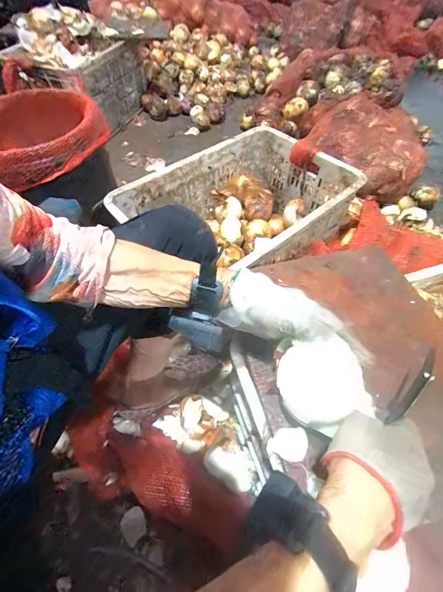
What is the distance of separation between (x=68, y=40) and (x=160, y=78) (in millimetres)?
452

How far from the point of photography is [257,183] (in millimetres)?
851

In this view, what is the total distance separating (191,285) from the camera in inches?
12.66

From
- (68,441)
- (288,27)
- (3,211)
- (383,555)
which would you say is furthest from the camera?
(288,27)

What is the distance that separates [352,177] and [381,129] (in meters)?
0.38

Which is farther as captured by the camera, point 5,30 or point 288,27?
point 288,27

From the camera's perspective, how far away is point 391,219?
0.82 meters

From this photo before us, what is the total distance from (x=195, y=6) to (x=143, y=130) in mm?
1209

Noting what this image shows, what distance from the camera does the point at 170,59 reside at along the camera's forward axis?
1492mm

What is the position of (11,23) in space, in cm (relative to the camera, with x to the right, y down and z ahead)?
(-88.0, -114.1, 118.0)

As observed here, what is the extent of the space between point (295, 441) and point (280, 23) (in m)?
2.58

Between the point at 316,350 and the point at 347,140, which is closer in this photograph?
the point at 316,350

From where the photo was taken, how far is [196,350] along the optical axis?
2.329 feet

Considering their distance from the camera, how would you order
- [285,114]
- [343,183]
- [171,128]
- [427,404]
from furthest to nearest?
[171,128] > [285,114] > [343,183] > [427,404]

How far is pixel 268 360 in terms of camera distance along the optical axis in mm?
380

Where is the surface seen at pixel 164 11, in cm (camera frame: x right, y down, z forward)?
(-34.1, -169.8, 168.7)

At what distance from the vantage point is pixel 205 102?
139.0cm

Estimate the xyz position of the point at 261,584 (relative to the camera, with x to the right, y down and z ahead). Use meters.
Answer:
(0.024, 0.173, 0.169)

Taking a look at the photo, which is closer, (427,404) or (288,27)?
(427,404)

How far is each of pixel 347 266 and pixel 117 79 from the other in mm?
1392

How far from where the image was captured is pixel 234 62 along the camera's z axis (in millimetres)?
1715

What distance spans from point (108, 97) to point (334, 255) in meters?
1.36

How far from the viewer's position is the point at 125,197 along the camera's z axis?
2.190 ft
